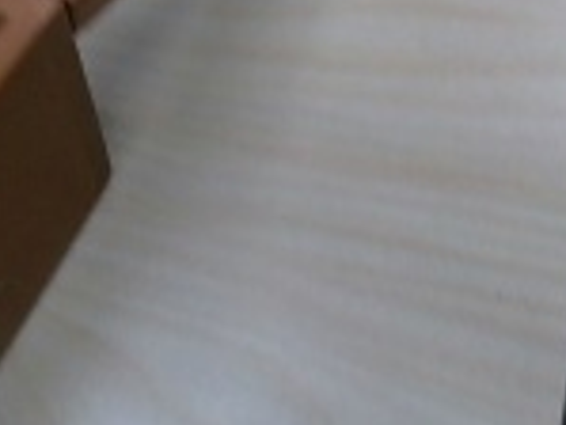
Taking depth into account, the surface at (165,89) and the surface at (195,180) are 3.0 centimeters apart.
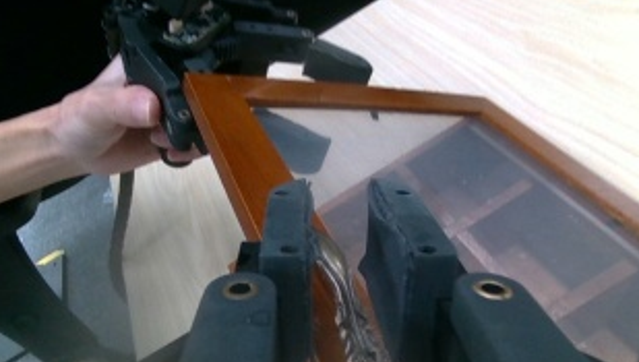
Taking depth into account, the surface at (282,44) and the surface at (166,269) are 22.6 centimeters apart.
